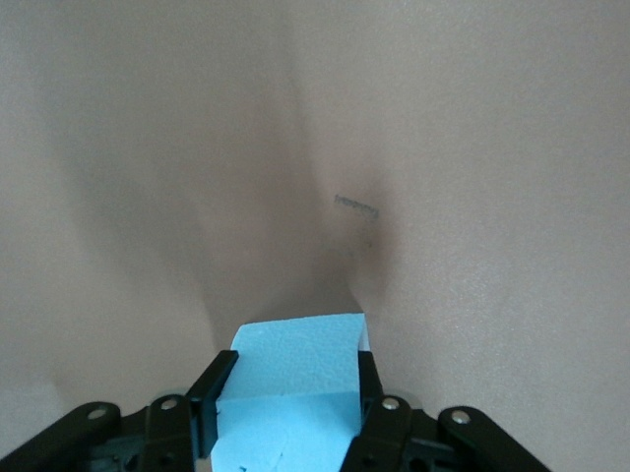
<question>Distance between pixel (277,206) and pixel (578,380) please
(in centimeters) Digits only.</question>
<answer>15.7</answer>
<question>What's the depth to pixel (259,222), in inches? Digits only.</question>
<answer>6.7</answer>
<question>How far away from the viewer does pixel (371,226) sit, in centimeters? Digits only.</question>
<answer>16.5</answer>
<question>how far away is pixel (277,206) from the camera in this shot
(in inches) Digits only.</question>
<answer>6.6</answer>
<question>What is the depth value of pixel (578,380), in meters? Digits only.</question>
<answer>0.171</answer>
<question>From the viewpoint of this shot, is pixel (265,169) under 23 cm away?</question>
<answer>Yep</answer>
